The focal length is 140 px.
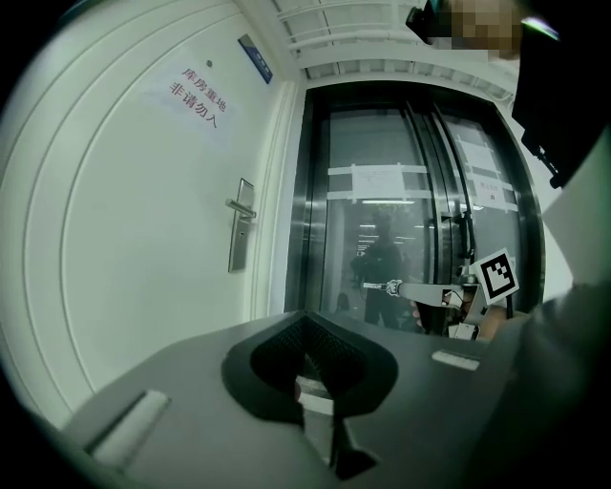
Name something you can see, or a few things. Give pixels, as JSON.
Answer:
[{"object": "key", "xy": [393, 285]}]

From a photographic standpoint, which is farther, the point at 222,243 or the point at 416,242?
the point at 416,242

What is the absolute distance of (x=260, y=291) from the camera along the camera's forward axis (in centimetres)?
53.7

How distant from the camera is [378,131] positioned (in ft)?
2.740

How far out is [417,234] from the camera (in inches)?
27.35

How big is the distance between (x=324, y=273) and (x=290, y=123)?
88.9 cm

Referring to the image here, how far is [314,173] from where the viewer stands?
91.7 centimetres

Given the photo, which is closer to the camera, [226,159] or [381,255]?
[226,159]

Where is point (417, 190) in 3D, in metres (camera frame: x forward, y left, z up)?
(0.715, -0.683, 0.306)

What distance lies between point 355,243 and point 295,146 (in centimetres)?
71.1

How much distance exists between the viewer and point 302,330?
0.310 ft

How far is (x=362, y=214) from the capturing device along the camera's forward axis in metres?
0.815

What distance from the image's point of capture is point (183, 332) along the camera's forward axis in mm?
269

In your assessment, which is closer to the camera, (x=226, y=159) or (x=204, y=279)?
(x=204, y=279)

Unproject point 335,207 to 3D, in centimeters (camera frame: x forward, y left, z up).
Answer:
(87.3, -19.0, 20.8)

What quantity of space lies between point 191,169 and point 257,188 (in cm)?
27.3

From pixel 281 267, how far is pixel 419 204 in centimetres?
87.4

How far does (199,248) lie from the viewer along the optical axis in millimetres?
335
